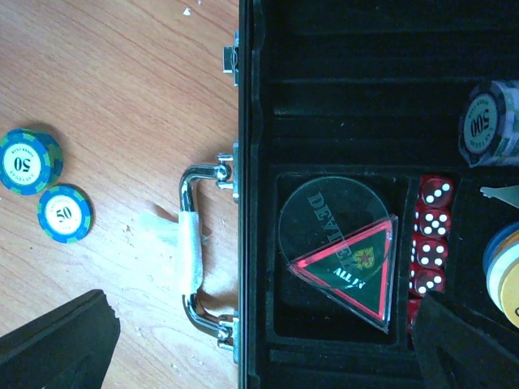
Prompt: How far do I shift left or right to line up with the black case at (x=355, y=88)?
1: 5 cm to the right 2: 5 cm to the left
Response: 1

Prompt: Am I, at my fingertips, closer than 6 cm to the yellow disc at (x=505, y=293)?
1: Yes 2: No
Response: 2

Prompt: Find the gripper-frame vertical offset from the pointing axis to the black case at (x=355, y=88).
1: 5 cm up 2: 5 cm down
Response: 1

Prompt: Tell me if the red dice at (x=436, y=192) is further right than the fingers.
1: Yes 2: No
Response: 1

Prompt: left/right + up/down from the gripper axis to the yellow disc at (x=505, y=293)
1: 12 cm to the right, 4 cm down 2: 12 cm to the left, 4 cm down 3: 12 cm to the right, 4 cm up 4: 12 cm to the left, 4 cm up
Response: 1

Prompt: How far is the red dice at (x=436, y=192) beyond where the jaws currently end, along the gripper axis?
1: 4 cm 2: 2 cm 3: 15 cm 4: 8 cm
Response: 4

